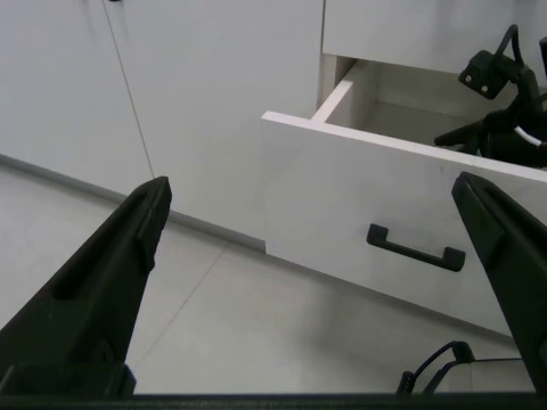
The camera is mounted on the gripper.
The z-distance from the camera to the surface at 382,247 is 38.9 cm.
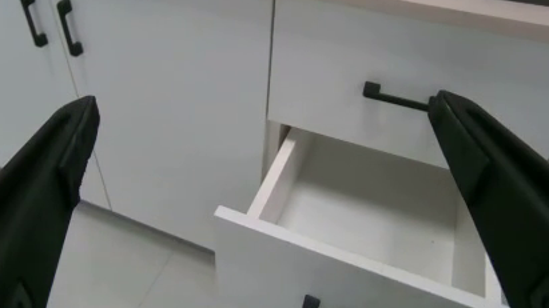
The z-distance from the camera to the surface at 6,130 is 95.6 cm.
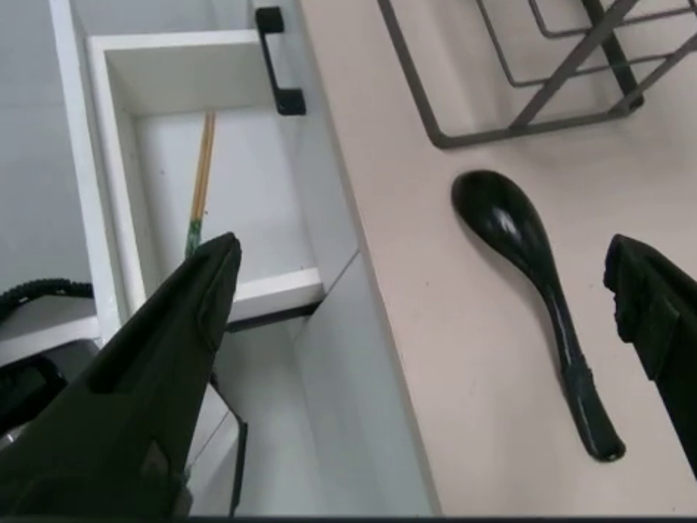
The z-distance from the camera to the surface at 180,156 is 66.4 cm.
